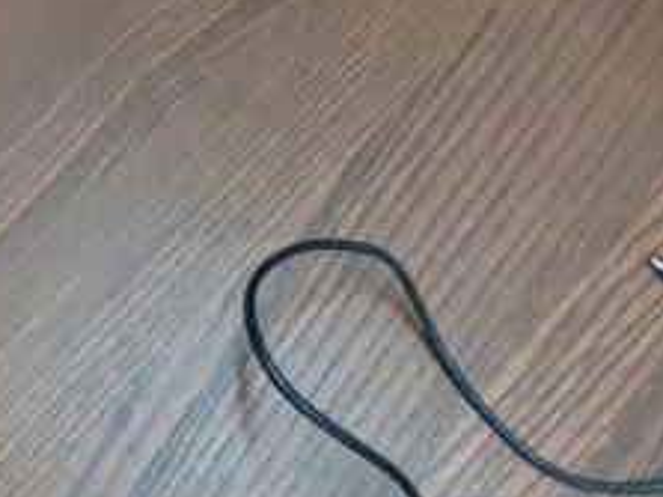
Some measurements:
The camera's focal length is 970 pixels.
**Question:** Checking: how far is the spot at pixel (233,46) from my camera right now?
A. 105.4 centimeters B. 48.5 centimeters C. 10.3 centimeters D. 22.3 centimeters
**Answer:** B

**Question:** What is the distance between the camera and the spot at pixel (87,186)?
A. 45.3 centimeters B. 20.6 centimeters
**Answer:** A

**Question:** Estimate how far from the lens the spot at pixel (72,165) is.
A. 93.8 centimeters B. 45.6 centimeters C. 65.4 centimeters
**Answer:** B

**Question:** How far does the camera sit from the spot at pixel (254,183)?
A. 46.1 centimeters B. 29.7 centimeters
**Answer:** A

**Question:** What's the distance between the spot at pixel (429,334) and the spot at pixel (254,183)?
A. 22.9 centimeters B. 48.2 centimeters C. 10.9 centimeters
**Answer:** C

